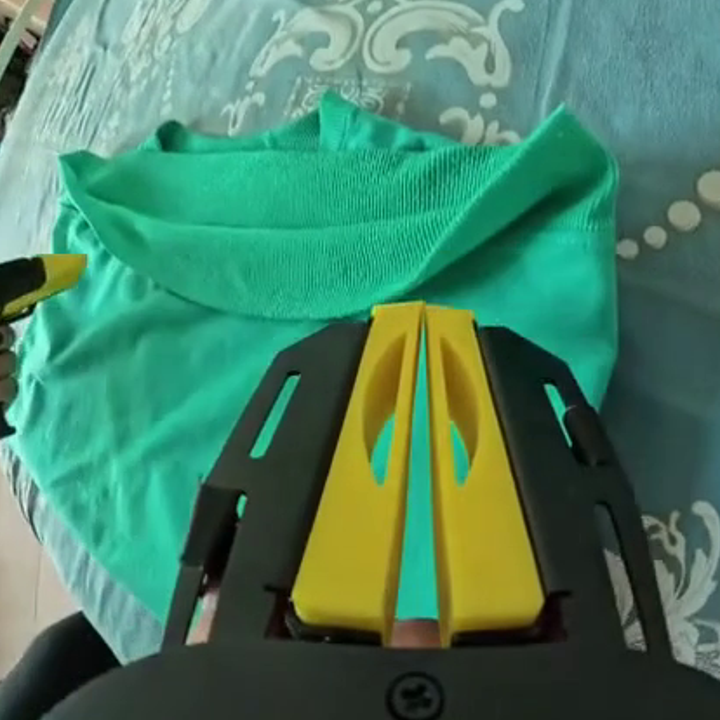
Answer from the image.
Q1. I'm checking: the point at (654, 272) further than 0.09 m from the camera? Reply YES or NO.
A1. YES

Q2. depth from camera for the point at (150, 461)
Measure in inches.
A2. It's roughly 15 in from the lens.

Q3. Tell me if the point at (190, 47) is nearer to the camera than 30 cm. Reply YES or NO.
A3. NO

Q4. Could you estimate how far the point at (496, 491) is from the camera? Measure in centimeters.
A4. Estimated at 7 cm.

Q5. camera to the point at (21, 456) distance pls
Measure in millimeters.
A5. The point at (21, 456) sits about 481 mm away.

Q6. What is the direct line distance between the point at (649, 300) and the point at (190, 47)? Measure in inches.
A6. They're about 22 in apart.

